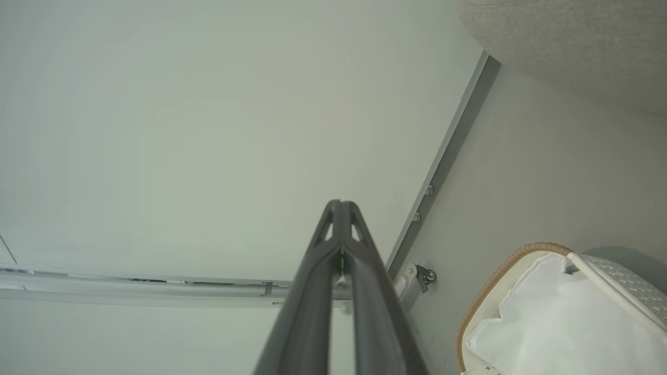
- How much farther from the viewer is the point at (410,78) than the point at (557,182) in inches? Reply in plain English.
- by 5.1 in
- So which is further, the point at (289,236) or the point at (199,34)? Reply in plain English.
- The point at (289,236) lies farther out.
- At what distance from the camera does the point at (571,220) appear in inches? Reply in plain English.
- 16.8 in from the camera.
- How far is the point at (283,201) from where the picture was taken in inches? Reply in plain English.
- The point at (283,201) sits about 28.6 in away.
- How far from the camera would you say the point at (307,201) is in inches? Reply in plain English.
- 28.9 in from the camera.
